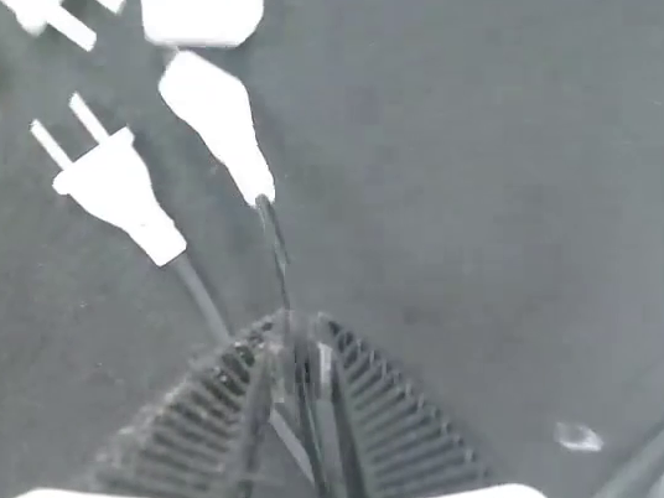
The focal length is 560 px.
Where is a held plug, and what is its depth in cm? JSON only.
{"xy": [209, 108], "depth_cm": 18.0}
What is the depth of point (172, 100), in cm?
17.6
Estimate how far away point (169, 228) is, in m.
0.182
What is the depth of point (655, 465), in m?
0.269
